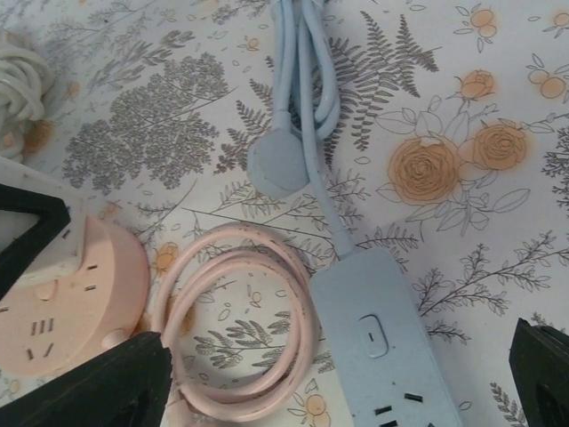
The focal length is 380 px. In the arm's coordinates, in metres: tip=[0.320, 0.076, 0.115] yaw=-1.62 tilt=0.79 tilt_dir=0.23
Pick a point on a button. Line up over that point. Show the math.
Button: pixel (371, 331)
Where the gripper would land: (398, 347)
Gap right in the picture ≈ -0.012 m
Gap up in the picture ≈ 0.007 m
Picture right, in the arm's axes = (cos(yaw), sin(yaw)) = (cos(-1.62), sin(-1.62)) = (-0.049, -0.999)
Picture up, in the arm's axes = (-sin(yaw), cos(yaw)) = (0.999, -0.049)
Move = gap right × picture right + gap up × picture up = -0.012 × (-0.049, -0.999) + 0.007 × (0.999, -0.049) = (0.008, 0.012) m
New position = tip + move = (0.320, 0.076) + (0.008, 0.012) = (0.328, 0.088) m
Distance to move = √(0.008² + 0.012²) = 0.014 m
Lined up before moving (within 0.02 m)? 0.014 < 0.02, so yes
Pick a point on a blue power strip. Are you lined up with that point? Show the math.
Blue power strip: pixel (397, 395)
Where the gripper would land: (398, 347)
Gap right in the picture ≈ -0.002 m
Gap up in the picture ≈ -0.019 m
Picture right, in the arm's axes = (cos(yaw), sin(yaw)) = (cos(-1.62), sin(-1.62)) = (-0.049, -0.999)
Picture up, in the arm's axes = (-sin(yaw), cos(yaw)) = (0.999, -0.049)
Move = gap right × picture right + gap up × picture up = -0.002 × (-0.049, -0.999) + (-0.019) × (0.999, -0.049) = (-0.019, 0.003) m
New position = tip + move = (0.320, 0.076) + (-0.019, 0.003) = (0.301, 0.079) m
Distance to move = √((-0.019)² + 0.003²) = 0.019 m
Lined up (within 0.02 m)? 0.019 < 0.02, so yes
